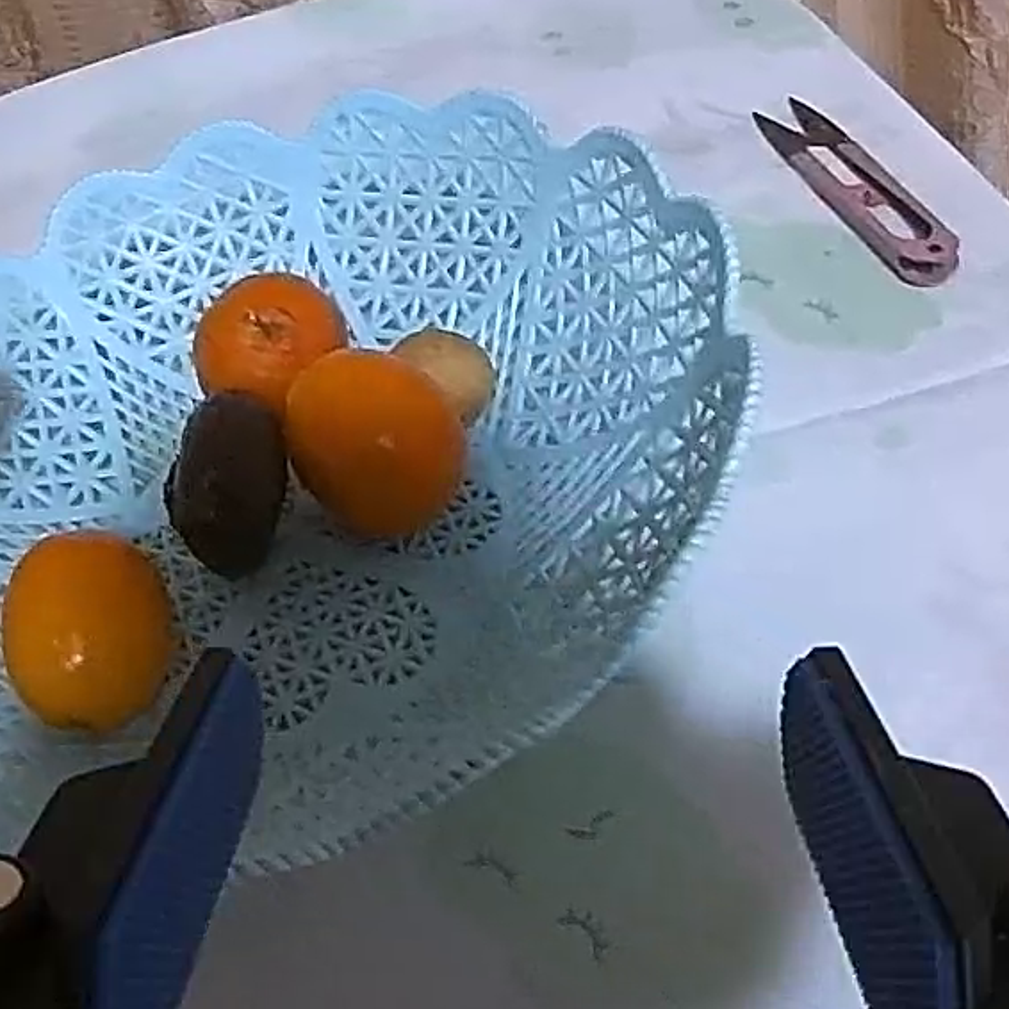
**Question:** If the dark fruit at (225, 485) tows the small tan fruit at (446, 369) behind it, which way is the pair heading in the image, left or right?
[1] left
[2] right
**Answer:** 1

**Question:** Suppose a gust pushed the small tan fruit at (446, 369) rightward in the camera's view. Would that bring it nearer to the dark fruit at (225, 485) side to side?
[1] no
[2] yes
**Answer:** 1

